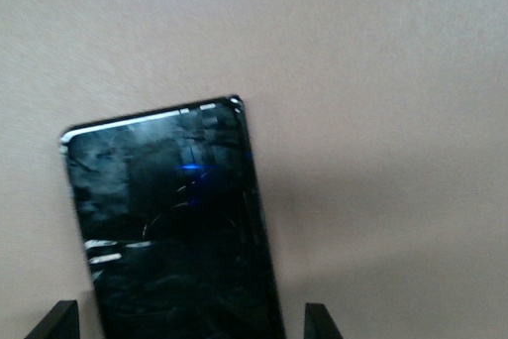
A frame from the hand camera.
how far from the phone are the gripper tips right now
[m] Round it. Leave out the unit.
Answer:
0.03
